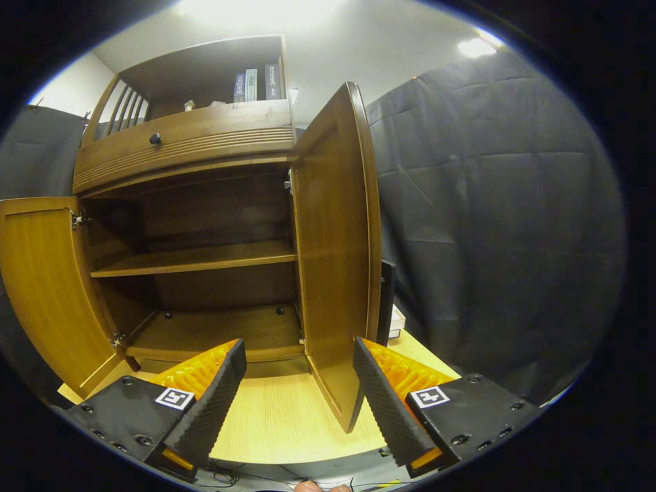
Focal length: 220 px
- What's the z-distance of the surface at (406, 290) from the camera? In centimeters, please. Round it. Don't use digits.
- one hundred eight centimetres
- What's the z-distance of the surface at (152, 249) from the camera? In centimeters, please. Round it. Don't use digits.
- fifty-four centimetres
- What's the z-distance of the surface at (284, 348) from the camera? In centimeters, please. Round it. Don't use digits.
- forty-six centimetres
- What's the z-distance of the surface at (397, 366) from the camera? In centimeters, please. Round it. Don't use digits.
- ten centimetres
